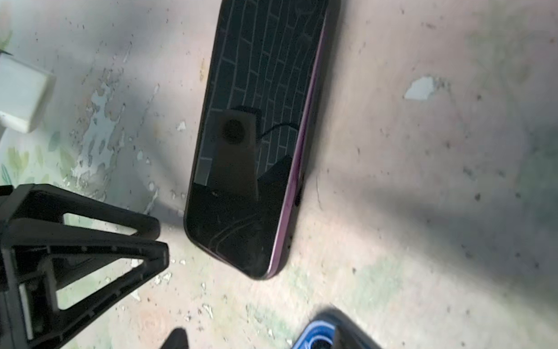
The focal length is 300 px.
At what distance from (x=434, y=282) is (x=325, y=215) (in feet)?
0.180

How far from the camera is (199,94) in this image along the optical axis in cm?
20.0

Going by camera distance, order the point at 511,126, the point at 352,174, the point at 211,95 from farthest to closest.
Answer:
the point at 211,95 → the point at 352,174 → the point at 511,126

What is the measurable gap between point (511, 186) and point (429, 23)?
0.072m

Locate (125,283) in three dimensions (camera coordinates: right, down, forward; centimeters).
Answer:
(-8.8, 5.8, 16.8)

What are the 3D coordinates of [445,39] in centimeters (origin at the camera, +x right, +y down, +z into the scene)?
(7.1, -5.4, 13.6)

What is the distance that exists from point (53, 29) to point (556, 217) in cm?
39.3

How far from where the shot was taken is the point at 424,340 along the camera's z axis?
0.144m

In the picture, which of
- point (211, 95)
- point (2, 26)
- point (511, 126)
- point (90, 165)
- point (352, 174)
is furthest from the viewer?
point (2, 26)

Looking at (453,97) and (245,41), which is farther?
(245,41)

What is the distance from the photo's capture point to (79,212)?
0.573 ft

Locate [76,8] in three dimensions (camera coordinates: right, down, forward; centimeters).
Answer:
(-18.7, -14.3, 26.2)

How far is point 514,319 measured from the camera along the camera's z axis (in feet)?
0.425

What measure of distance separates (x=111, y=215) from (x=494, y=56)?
8.29 inches

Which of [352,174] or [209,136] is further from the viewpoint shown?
[209,136]

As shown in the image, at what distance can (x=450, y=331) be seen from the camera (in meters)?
0.139

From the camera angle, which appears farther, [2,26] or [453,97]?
[2,26]

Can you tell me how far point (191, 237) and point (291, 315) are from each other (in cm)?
7.4

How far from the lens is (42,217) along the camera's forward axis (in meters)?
0.165

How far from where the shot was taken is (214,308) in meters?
0.198

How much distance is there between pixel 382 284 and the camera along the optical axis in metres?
0.151

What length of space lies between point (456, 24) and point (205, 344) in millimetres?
218

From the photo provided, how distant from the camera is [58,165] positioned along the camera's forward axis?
0.929 ft
